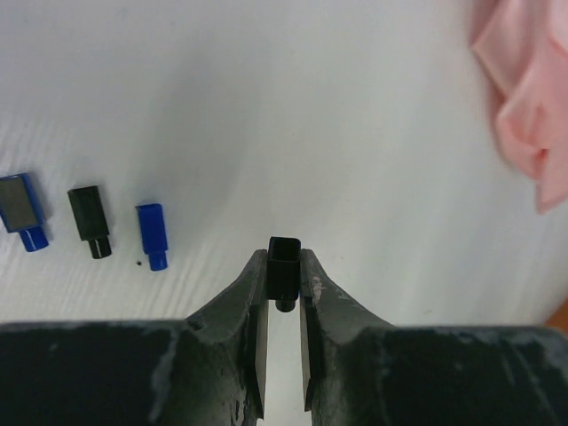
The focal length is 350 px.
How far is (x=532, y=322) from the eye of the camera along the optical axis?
39.5 cm

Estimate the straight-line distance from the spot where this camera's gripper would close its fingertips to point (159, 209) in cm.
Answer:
6.7

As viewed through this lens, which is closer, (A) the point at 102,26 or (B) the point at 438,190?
(A) the point at 102,26

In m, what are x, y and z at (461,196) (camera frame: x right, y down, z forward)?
(0.146, -0.013, 0.293)

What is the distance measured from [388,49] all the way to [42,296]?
245 millimetres

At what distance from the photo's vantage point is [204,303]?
0.650 ft

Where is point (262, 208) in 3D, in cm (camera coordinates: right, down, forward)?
(-1.6, -0.3, 20.5)

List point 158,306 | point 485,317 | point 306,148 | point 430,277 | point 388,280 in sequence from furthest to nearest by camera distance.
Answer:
point 485,317
point 430,277
point 388,280
point 306,148
point 158,306

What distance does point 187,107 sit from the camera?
0.577 ft

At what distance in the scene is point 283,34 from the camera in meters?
0.194

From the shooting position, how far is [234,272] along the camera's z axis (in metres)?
0.204

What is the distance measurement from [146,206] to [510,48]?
27.4 centimetres

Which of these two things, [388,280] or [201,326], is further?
[388,280]

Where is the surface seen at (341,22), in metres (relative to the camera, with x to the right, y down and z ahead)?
(0.032, -0.116, 0.210)

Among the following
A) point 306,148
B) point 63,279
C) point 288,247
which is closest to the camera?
point 288,247

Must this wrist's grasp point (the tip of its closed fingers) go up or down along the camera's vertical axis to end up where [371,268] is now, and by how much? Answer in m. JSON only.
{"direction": "down", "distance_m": 0.022}

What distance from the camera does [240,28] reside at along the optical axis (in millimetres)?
182

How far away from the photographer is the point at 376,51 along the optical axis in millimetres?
226

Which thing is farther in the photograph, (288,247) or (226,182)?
(226,182)

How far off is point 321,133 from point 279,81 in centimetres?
4.1

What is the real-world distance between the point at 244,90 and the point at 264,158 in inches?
1.52

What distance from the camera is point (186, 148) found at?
179mm

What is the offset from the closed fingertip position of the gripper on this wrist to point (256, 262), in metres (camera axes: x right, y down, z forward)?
(-0.010, -0.001, -0.023)

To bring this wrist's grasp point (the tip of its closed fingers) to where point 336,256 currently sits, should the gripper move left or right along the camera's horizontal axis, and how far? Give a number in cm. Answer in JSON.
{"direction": "right", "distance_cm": 3.5}

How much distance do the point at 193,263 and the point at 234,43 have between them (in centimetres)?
12.0

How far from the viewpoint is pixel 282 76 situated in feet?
0.648

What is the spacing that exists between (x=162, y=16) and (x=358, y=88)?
0.122 meters
